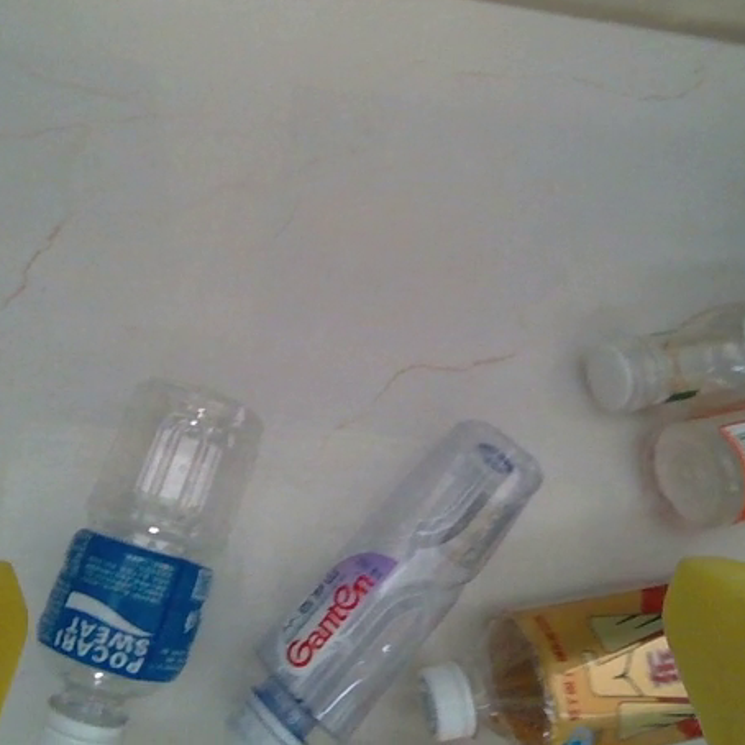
Q: is the barcoded orange bottle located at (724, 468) left or right of the white cap located at (443, 681) in this picture?
A: right
Q: For the purple-and-white label to end up at the barcoded orange bottle, does it shift right or left?
A: right
Q: Does the white cap located at (443, 681) need to move down or up in the image so that it reaches the barcoded orange bottle?
A: up
Q: Assess: does a 0.5 metres forward motion of the gripper take the fingertips past the barcoded orange bottle?
A: yep
Q: For the purple-and-white label to reach the barcoded orange bottle, which vertical direction in the image does it need to move?
A: up
